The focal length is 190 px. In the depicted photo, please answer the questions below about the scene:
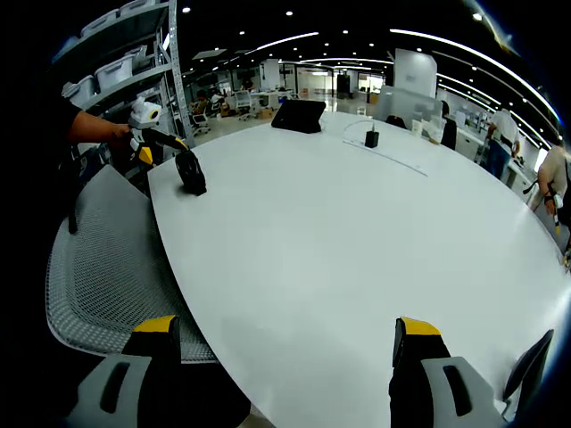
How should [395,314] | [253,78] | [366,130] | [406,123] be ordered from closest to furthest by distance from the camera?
[395,314] < [366,130] < [406,123] < [253,78]

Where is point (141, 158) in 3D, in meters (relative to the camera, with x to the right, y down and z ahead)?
(-0.315, -0.146, 0.299)

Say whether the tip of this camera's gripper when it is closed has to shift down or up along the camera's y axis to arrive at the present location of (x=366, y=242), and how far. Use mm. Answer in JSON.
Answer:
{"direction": "up", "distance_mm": 38}

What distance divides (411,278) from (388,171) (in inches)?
11.73

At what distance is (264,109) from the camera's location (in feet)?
11.45

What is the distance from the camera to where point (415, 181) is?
1.223 feet

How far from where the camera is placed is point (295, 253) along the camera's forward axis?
24.6 cm

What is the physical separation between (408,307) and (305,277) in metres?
0.13

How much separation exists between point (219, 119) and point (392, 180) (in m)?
4.74

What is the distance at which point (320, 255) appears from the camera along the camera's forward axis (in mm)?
242

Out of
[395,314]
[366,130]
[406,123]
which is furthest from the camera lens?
[406,123]

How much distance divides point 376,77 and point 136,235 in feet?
20.41

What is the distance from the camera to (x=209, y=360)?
0.14 m

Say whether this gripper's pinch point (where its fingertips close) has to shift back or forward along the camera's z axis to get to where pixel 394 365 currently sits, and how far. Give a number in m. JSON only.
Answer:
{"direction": "back", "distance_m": 0.060}

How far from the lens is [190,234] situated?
283 mm

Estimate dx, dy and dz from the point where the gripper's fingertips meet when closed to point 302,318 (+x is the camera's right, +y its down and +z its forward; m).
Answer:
(0.011, 0.037, 0.057)

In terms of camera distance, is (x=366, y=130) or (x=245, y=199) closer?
(x=245, y=199)

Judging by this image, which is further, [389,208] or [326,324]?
[389,208]

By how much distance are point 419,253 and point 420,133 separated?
794mm

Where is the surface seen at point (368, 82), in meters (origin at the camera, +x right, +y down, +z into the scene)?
(2.380, -4.185, 3.959)

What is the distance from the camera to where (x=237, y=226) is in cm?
28.8

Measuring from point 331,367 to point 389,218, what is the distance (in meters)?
0.24

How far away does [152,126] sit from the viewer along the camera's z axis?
13.15 inches

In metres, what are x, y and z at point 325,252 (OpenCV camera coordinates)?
(0.050, 0.036, 0.244)

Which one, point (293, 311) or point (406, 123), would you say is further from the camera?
point (406, 123)

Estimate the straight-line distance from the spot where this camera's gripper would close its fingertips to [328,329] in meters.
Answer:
0.07

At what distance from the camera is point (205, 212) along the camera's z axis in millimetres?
321
